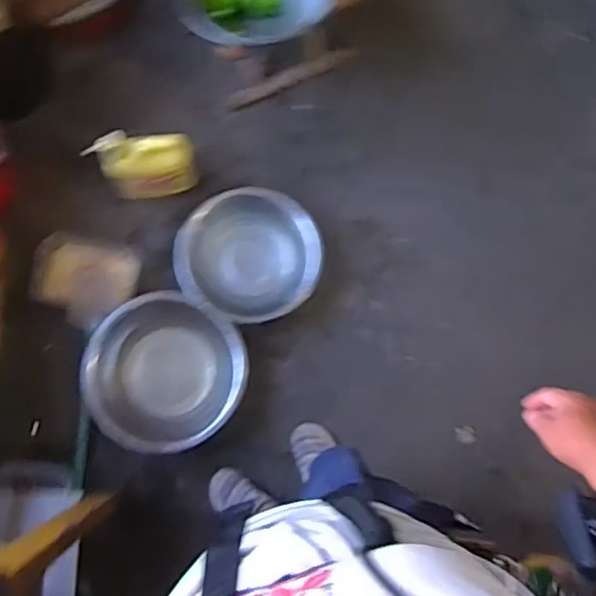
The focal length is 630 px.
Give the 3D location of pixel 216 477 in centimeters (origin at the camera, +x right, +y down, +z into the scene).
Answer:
(-16.2, 35.8, 124.4)

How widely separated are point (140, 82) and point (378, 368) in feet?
2.71

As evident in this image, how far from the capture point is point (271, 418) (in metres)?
1.27

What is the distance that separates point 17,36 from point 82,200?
31.8 cm

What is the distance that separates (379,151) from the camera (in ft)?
4.59

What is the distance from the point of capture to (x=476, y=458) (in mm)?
1318

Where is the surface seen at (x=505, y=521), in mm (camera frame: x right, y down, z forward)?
(426, 458, 1284)

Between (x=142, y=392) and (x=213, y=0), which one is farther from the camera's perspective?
(x=142, y=392)

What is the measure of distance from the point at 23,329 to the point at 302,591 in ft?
3.45

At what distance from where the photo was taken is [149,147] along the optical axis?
1.14 metres

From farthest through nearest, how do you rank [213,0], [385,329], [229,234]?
[385,329] > [229,234] > [213,0]

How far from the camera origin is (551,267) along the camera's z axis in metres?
1.40

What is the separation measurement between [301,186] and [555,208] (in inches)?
22.44

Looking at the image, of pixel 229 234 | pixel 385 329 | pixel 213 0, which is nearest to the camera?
pixel 213 0

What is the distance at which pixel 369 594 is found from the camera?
0.996 ft

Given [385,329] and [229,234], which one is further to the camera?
[385,329]

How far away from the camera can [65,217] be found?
1264 mm

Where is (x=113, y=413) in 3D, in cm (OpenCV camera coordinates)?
(-37.3, 23.4, 126.6)

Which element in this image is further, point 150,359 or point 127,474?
point 150,359

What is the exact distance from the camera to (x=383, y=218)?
4.647 feet

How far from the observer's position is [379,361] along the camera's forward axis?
132.4cm

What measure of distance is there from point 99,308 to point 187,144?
367mm

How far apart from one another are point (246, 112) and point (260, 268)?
1.215 ft
